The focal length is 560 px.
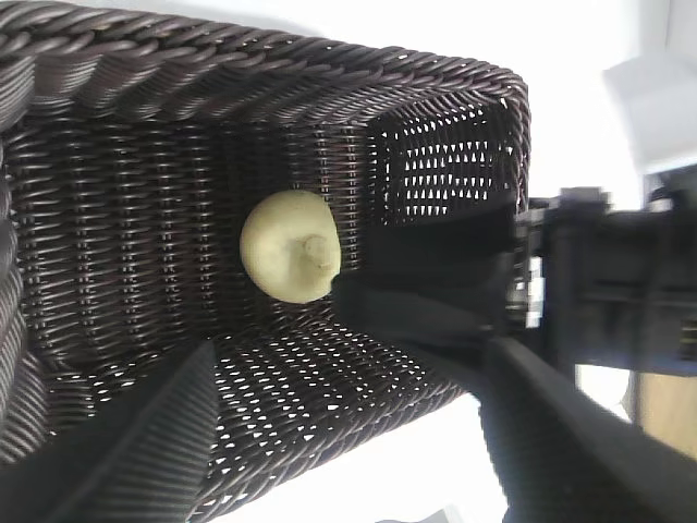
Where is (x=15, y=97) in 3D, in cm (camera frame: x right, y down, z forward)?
(-11.1, -4.9, 18.6)

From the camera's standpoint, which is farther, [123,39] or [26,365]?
[26,365]

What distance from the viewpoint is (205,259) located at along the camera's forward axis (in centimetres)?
30.1

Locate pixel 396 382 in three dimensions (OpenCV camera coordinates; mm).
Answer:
(22, 71, 294)

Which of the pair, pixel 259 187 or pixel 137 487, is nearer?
pixel 137 487

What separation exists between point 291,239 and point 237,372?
0.073 m

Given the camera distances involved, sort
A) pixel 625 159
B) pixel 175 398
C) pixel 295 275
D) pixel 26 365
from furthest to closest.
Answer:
pixel 625 159 → pixel 295 275 → pixel 26 365 → pixel 175 398

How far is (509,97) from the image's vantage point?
0.291 meters

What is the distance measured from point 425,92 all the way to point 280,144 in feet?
0.294

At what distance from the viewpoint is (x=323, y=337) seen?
12.89 inches

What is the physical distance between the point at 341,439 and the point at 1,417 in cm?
13.2

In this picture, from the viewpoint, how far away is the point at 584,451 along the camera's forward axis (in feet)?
0.280

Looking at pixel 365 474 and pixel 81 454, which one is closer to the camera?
pixel 81 454

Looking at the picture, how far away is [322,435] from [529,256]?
11.9 cm

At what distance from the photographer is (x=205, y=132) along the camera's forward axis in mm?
288

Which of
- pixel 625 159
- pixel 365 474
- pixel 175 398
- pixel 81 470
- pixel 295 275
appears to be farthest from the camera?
pixel 625 159

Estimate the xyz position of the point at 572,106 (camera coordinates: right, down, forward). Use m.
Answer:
(0.200, -0.131, 0.523)

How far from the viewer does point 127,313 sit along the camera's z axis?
281 mm

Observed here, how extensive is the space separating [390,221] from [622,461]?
0.968ft

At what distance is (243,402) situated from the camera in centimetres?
26.5

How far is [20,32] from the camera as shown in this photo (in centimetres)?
15.5

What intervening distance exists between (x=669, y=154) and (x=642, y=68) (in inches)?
4.25

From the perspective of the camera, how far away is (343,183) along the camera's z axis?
350mm
